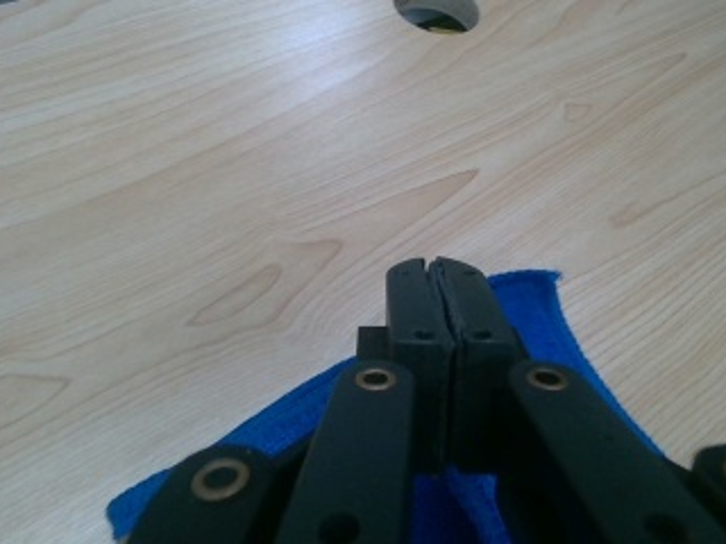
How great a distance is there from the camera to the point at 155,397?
0.152 m

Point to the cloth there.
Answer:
(536, 309)

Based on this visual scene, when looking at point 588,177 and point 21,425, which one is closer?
point 21,425

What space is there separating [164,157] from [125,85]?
0.046 metres

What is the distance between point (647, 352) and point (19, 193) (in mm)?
239

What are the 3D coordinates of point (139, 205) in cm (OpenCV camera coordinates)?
(-8.3, -2.5, 18.6)

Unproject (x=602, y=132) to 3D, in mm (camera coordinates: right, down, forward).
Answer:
(118, -69, 239)

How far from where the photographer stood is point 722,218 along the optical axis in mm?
220

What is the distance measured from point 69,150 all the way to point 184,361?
0.334 feet

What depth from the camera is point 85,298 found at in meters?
0.165

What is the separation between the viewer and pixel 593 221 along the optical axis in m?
0.209

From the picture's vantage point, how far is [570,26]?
0.924 feet

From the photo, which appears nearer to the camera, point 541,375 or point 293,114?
point 541,375

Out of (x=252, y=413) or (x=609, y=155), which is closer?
(x=252, y=413)

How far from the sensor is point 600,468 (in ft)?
0.176

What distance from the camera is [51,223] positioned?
17.8 centimetres

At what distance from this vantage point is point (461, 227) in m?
0.199

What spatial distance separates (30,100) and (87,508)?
16.3 centimetres
